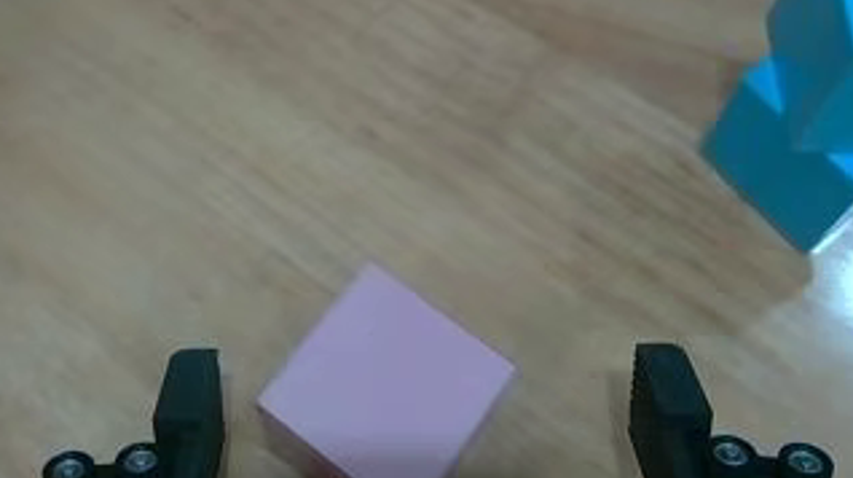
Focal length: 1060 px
Operator: 0.01 m: is the pink block @ column 387, row 388 wider than that?
Robot: yes
Operator: What distance separates the pink block @ column 387, row 388 from the camera? Answer in a sentence.
Robot: From where the picture was taken, the pink block @ column 387, row 388 is about 0.166 m away.
